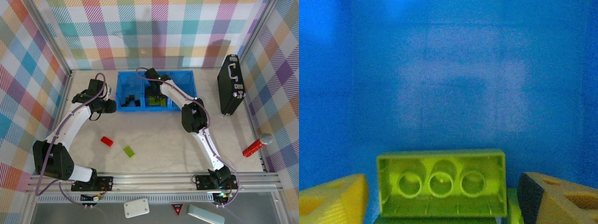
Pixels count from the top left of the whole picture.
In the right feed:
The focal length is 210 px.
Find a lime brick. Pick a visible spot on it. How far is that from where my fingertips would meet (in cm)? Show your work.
Where the fingertips would meet: at (442, 184), depth: about 9.3 cm
Lime brick: at (441, 182), depth: about 11.2 cm
Forward = object depth - fingertip depth = 11.2 - 9.3 = 1.9 cm
Right of the fingertips: about -0.1 cm
Down from the fingertips: about 0.6 cm
Distance = sqrt(forward^2 + right^2 + down^2) = sqrt(1.9^2 + (-0.1)^2 + 0.6^2) = 2.0 cm
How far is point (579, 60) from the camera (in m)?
0.108
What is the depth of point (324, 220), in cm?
6.0
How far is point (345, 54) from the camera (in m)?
0.115
